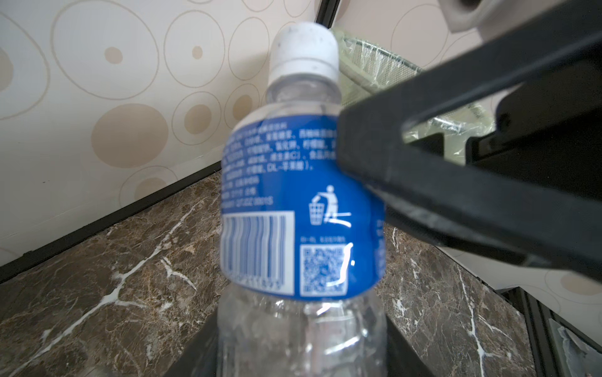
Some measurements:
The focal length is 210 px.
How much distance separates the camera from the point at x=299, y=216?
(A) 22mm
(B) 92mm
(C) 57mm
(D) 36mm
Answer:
C
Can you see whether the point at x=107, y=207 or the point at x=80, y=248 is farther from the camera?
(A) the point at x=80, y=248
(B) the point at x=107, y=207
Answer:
B
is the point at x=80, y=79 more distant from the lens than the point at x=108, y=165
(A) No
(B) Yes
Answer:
A
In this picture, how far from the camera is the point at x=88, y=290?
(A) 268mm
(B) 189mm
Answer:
A
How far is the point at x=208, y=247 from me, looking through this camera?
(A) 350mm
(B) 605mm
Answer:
A
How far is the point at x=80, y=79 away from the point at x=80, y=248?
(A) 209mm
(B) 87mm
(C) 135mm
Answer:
A
